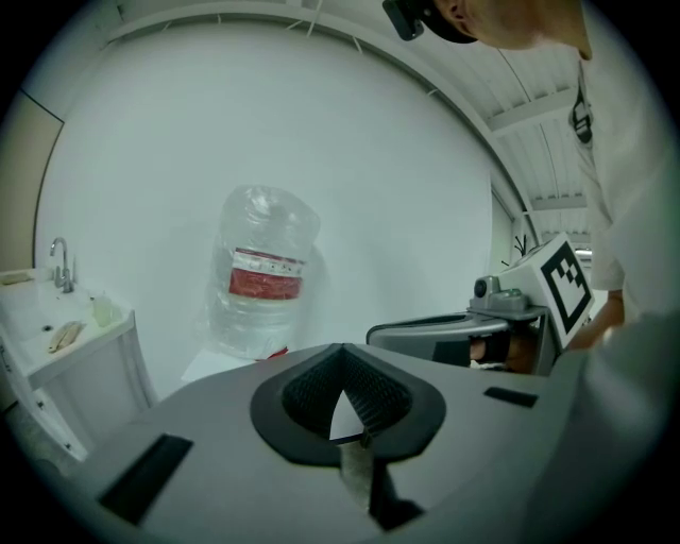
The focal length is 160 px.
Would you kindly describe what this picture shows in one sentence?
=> A wide-angle view from a gripper shows a large clear plastic container with a red and white label against a white wall, with a sink on the left and a person in a light top holding a device on the right.
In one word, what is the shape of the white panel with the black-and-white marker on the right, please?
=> Square
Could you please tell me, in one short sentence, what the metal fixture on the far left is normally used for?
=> It is a tap, normally used to supply running water.
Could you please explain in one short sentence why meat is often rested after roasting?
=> Resting lets the juices redistribute so that the meat stays moist when it is cut.
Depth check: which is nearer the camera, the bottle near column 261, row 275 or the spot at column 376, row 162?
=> the bottle near column 261, row 275
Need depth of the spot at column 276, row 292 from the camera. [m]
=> 0.336 m
